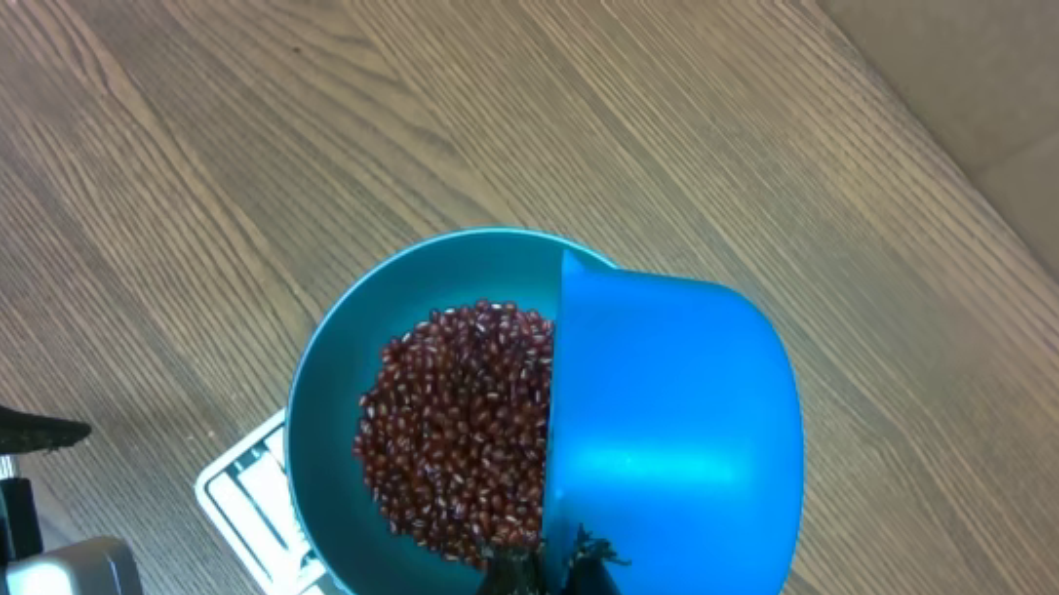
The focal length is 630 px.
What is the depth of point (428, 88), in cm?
37.8
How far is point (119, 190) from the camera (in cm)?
34.9
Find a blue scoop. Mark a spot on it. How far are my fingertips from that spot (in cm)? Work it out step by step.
Where the fingertips would meet: at (562, 580), depth ≈ 9.5 cm
Blue scoop: at (675, 439), depth ≈ 9.7 cm
Ahead = object depth − fingertip depth = 9.7 − 9.5 = 0.2 cm
Right of the fingertips ≈ 1.7 cm
Down from the fingertips ≈ -2.1 cm
Straight-line distance = √(ahead² + right² + down²) = √(0.2² + 1.7² + (-2.1)²) = 2.7 cm
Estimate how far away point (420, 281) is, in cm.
28.4
